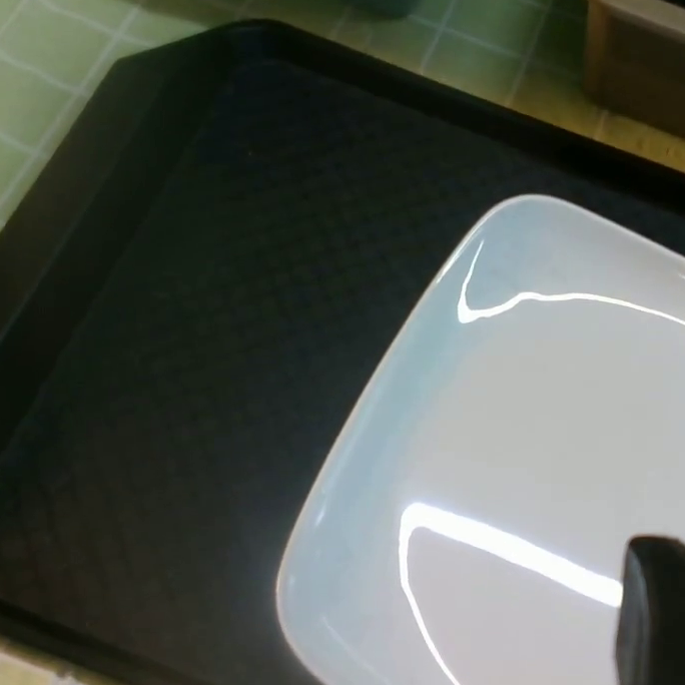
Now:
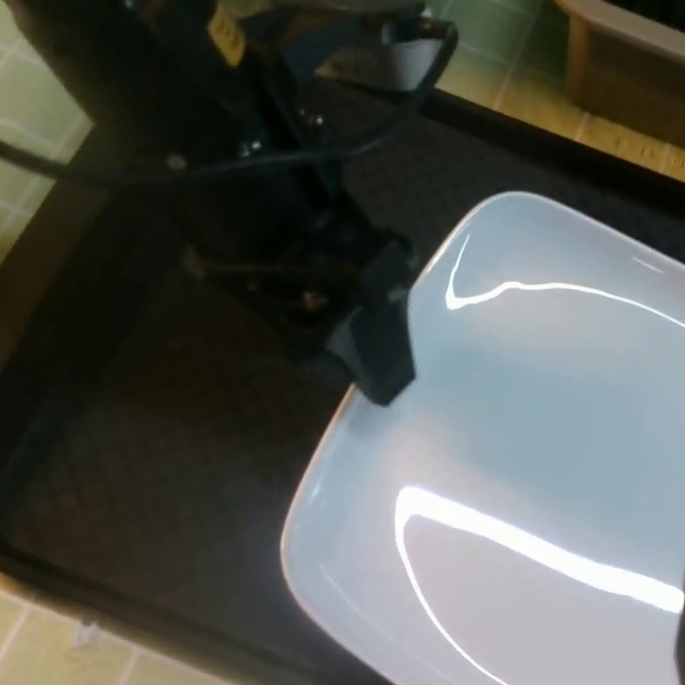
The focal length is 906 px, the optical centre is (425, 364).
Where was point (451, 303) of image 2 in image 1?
[463, 316]
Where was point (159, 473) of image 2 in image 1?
[143, 506]
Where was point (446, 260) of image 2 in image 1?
[457, 270]
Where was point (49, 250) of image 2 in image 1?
[22, 262]
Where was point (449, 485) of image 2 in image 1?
[462, 517]
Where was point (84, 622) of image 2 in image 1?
[59, 674]
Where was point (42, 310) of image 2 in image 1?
[13, 328]
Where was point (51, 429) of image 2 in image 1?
[24, 458]
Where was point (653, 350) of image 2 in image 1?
[684, 366]
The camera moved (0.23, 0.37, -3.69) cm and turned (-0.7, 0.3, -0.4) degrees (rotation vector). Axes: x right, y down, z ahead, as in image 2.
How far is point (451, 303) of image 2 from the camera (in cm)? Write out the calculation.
In image 1: (463, 316)
Lens distortion: small
Corrected for the turn = (463, 316) rotated by (0.7, -0.3, 0.4) degrees = (459, 305)
Shift in x = 459 - 451 = 8 px, too small to triangulate
Depth by eye ~ 44.0 cm
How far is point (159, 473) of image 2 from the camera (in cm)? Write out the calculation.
In image 1: (143, 506)
Lens distortion: small
Corrected for the turn = (143, 506) rotated by (0.7, -0.3, 0.4) degrees = (137, 493)
Shift in x = 137 - 159 = -22 px
Pixels from centre = 137 - 425 = -288 px
Depth = (focal length * move right - pixels from centre * move ahead) / shift = (906 * 0.23 - (-288) * (-3.69)) / (-22) = (208.38 - 1062.72) / (-22) = -854.34 / (-22) = 38.8 cm
